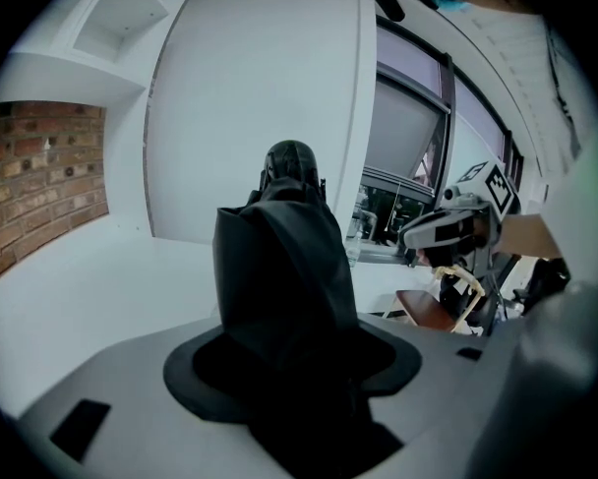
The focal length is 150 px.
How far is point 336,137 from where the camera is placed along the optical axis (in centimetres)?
60.7

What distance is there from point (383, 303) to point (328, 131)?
4.118 ft

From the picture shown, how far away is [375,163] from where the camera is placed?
3.523ft

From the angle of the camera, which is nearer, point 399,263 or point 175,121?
point 175,121

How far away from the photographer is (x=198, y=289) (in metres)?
0.260

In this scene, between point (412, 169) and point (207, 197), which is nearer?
point (207, 197)

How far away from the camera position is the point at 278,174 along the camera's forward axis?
0.101 m

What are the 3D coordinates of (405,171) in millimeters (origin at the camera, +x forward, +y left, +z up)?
(1111, -963, 610)

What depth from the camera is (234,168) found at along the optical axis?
620 mm

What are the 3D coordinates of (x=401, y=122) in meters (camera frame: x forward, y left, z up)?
(0.911, -0.868, 0.979)

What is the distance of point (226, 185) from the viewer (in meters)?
0.646

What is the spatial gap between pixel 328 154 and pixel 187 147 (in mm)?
685

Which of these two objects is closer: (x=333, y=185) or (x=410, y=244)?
(x=410, y=244)

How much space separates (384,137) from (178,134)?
1403 mm

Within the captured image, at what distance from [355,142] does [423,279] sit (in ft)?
4.371

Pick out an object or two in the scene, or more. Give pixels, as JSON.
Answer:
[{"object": "brick wall", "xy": [38, 184]}, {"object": "umbrella", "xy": [284, 274]}]

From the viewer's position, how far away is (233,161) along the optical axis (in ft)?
1.991

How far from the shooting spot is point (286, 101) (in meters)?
0.524
